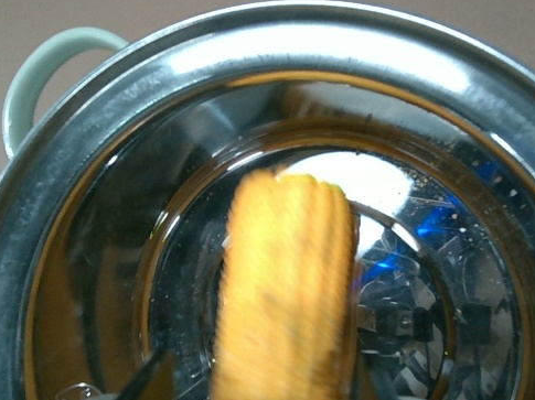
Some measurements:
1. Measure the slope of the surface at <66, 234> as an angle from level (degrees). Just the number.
79
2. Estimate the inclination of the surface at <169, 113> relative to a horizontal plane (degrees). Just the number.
87
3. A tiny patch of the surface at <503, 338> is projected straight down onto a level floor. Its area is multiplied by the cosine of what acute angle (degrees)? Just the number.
46
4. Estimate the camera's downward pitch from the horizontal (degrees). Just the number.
70
